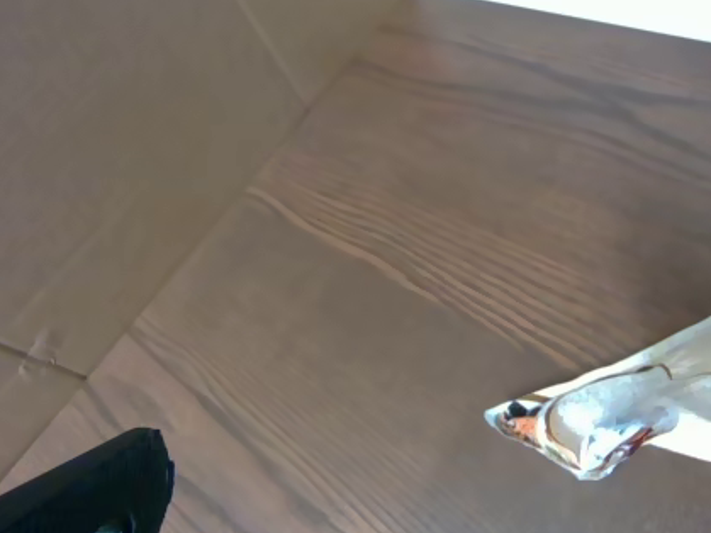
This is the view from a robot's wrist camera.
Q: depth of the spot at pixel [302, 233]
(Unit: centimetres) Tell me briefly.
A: 57.4 centimetres.
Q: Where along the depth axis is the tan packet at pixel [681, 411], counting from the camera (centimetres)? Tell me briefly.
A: Close to 30.1 centimetres.
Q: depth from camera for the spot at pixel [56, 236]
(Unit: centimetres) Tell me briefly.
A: Estimated at 52.1 centimetres.
